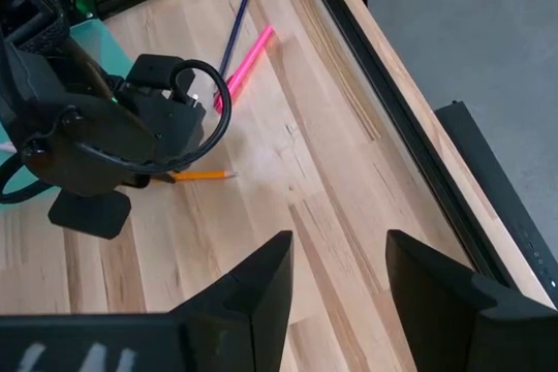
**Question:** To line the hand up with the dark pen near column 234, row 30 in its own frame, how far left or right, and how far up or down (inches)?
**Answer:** left: 4.7 in / up: 3.7 in

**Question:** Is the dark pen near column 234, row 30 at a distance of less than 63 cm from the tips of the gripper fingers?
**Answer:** yes

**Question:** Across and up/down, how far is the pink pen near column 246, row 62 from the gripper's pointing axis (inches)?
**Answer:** left: 3.8 in / up: 2.1 in

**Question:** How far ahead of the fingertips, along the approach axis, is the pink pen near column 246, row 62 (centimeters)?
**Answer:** approx. 36.4 cm

